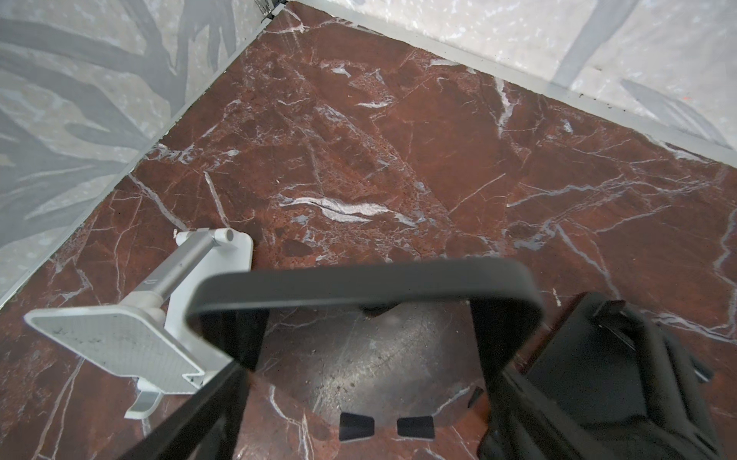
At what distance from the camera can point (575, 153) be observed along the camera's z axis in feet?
0.715

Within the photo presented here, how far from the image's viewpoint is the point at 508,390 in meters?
0.080

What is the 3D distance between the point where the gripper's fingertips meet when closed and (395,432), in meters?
0.110

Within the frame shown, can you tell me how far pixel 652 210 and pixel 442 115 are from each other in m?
0.177

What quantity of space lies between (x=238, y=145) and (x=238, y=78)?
3.48 inches

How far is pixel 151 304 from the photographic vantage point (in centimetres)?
14.9

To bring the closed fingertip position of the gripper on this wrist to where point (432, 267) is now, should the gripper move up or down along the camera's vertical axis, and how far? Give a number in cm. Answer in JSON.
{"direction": "up", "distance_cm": 4.5}

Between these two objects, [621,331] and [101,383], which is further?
[101,383]

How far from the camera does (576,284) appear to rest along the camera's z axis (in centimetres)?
18.6

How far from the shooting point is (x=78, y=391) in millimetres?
207

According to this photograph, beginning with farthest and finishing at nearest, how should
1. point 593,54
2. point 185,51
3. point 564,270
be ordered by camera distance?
point 185,51 > point 593,54 > point 564,270

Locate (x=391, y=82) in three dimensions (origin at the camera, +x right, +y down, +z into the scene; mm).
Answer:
(25, -142, 267)

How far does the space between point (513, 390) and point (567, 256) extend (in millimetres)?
159

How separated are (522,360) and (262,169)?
262mm

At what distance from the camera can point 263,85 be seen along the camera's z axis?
0.949 feet

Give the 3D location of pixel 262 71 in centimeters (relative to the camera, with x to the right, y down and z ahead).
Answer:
(-12.1, -16.9, 29.7)

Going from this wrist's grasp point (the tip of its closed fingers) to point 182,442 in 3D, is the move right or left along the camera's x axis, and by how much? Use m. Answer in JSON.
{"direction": "left", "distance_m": 0.045}

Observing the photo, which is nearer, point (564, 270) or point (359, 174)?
point (564, 270)

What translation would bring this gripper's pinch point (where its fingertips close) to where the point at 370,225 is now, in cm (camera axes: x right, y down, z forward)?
(0.4, -5.4, 12.7)

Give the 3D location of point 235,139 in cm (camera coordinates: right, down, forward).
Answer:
(-13.8, -8.8, 27.0)

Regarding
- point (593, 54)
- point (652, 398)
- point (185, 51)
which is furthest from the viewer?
point (185, 51)

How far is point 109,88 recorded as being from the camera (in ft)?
0.959

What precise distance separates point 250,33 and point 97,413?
45.2 centimetres

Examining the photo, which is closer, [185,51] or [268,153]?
[268,153]

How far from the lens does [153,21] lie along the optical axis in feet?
0.972

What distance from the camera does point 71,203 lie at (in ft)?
1.022

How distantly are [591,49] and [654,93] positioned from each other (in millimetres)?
65
